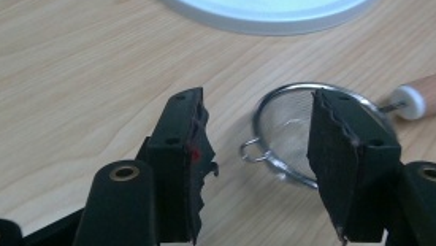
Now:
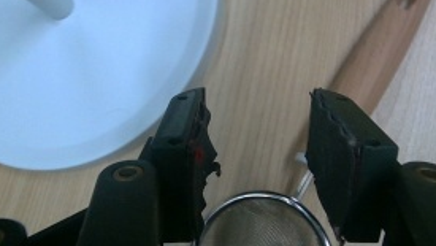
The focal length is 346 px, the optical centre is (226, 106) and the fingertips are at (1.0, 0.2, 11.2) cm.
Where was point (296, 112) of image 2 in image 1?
[396, 81]
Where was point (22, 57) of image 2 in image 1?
out of view
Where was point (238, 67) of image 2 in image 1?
[365, 35]
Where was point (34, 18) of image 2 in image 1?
out of view
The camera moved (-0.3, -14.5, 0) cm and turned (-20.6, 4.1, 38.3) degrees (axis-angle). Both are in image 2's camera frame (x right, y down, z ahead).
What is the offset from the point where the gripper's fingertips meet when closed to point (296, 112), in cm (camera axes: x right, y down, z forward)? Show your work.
Same point in image 1: (396, 81)
Lens distortion: small
With the camera's turn undone = (396, 81) rotated by (20.6, -4.1, -38.3) degrees = (290, -151)
Shift in y = -151 − 112 = -263 px
Pixels from centre = -151 − 106 = -257 px
Depth = (focal length × move down − pixels from centre × move ahead) / shift = (346 × (-14.5) − (-257) × 0) / (-263) = (-5017 − 0) / (-263) = -5017 / (-263) = 19.1 cm
Right of the camera = (x − centre x) × depth / focal length = (296 − 226) × 19.1 / 346 = 3.9 cm
Down from the camera = (y − centre y) × depth / focal length = (112 − 106) × 19.1 / 346 = 0.3 cm
Offset = (right, down, depth) − fingertips = (3.9, 0.3, 19.1) − (1.0, 0.2, 11.2) = (2.9, 0.1, 7.9) cm
Between the fingers? no
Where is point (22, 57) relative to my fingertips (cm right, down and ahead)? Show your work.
Same point in image 1: out of view, so can't triangulate
Estimated depth ≈ 22.1 cm
Right of the camera ≈ -13.2 cm
Down from the camera ≈ -3.1 cm
Offset = (right, down, depth) − fingertips = (-13.2, -3.1, 22.1) − (1.0, 0.2, 11.2) = (-14.2, -3.3, 10.9) cm
Between the fingers? no
